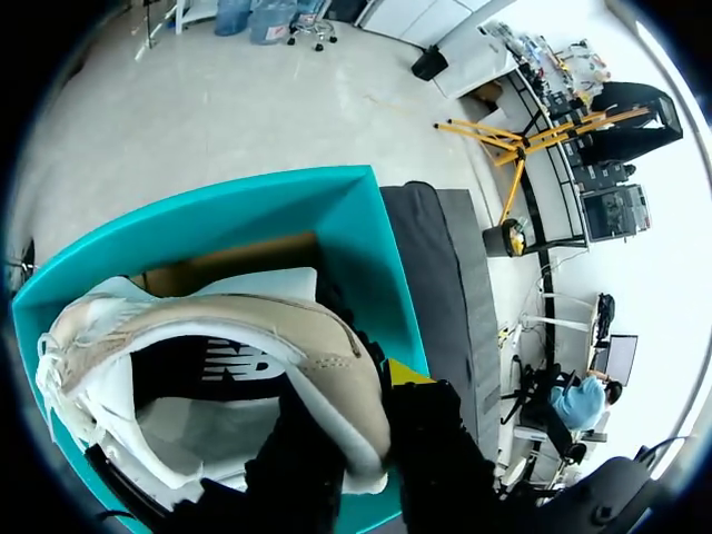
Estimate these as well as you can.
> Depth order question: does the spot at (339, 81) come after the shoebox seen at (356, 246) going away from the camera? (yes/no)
Yes.
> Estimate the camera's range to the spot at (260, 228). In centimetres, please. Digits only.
18
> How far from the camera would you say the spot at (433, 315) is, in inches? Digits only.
13
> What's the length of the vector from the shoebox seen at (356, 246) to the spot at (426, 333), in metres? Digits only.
0.21
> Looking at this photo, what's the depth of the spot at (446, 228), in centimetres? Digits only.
37
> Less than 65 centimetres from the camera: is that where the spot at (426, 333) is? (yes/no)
Yes.
